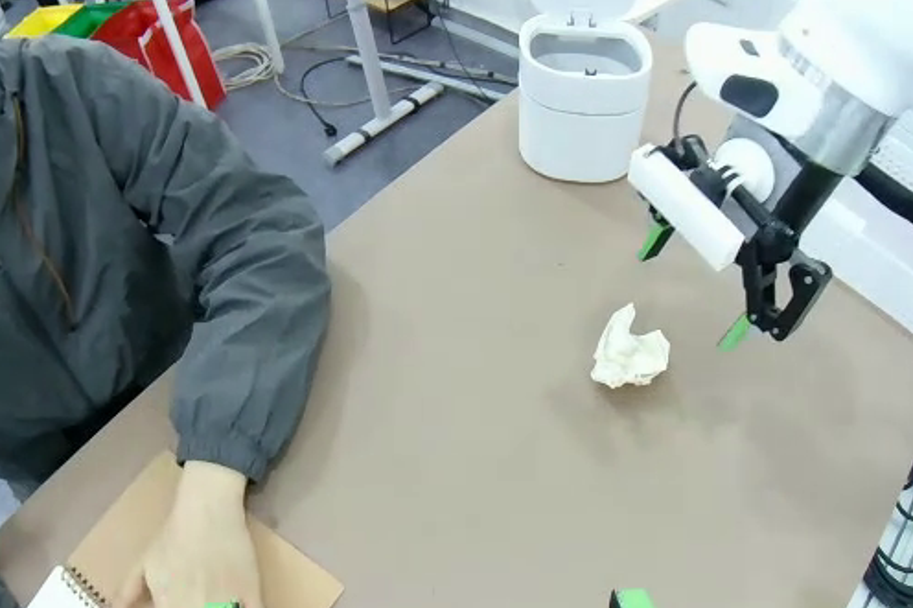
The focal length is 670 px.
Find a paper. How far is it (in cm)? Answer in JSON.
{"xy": [630, 349], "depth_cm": 53.8}
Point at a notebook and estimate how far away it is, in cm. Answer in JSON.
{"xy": [282, 601], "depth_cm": 49.2}
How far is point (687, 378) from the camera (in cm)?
54.2
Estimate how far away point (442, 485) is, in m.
0.524
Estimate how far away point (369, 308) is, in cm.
61.6
